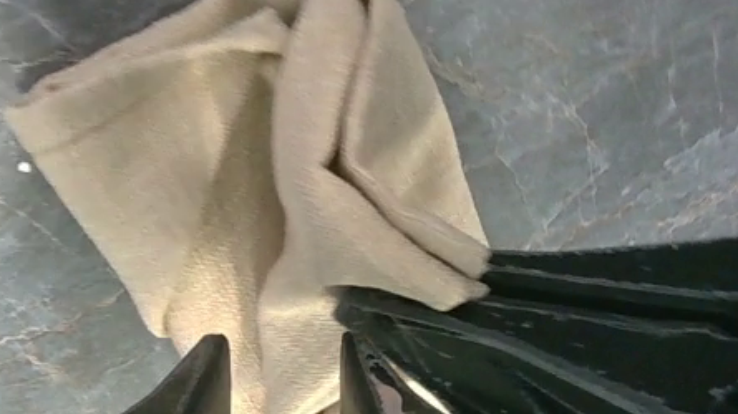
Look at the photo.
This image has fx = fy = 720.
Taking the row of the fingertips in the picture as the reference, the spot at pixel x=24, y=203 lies above it.
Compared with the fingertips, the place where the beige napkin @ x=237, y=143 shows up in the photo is higher.
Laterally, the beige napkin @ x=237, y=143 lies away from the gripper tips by 0.009 meters to the left.
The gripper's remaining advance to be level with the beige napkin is 0.033 meters.
